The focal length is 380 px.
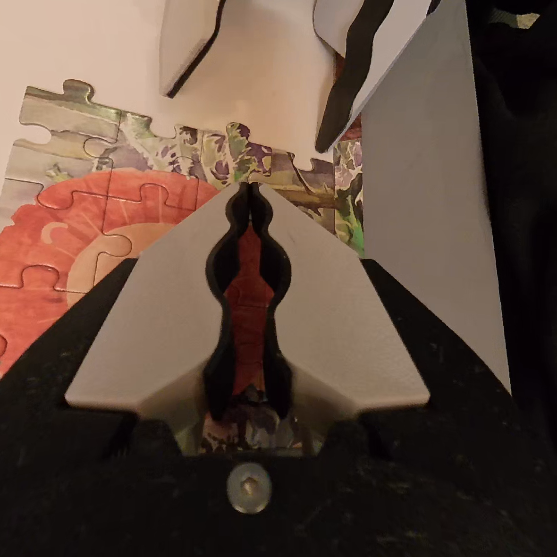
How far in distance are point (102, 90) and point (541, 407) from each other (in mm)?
245

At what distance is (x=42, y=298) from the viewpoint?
0.12m

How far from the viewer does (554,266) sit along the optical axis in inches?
7.42

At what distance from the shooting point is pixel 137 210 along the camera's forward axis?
0.13 metres

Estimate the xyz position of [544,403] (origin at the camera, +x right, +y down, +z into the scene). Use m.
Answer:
(0.128, 0.058, 0.204)

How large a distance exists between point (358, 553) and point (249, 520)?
0.01 meters

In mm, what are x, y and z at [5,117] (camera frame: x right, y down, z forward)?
(-91, -54, 115)

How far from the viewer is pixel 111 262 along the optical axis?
0.415 feet

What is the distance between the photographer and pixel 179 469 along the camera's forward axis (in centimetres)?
5.5

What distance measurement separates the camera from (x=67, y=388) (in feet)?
0.22

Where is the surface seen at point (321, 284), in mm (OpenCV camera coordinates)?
(10, 1, 91)

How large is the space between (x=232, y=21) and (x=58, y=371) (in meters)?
0.16

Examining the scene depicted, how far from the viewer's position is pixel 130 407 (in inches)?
2.58

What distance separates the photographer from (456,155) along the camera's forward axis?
0.21 metres

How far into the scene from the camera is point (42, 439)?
0.200ft
